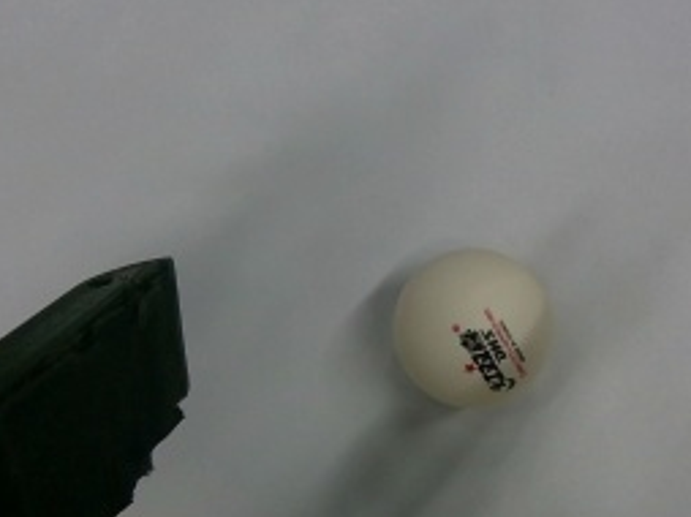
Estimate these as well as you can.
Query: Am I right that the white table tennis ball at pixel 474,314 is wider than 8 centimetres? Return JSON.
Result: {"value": false}
